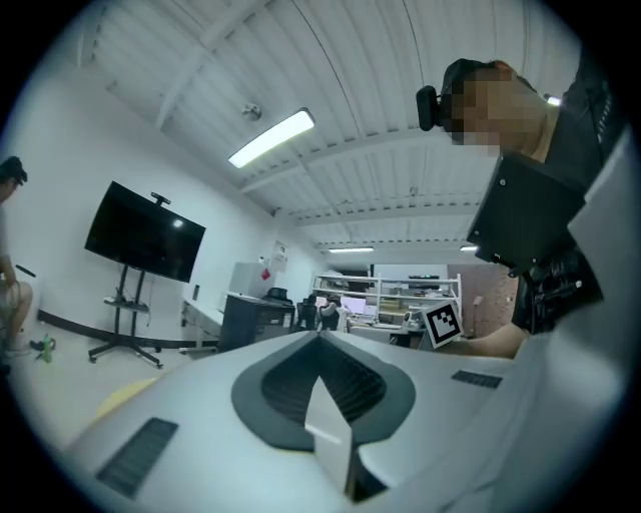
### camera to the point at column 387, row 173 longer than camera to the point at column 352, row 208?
No.

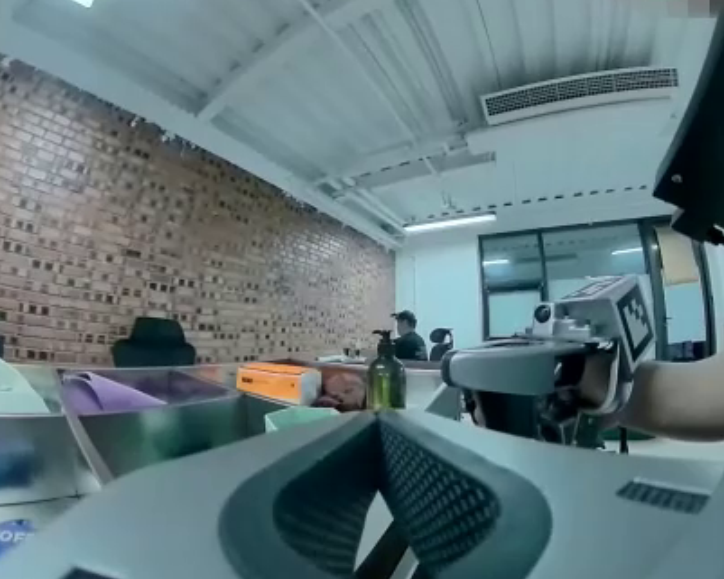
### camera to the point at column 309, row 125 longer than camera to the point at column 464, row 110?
Yes.

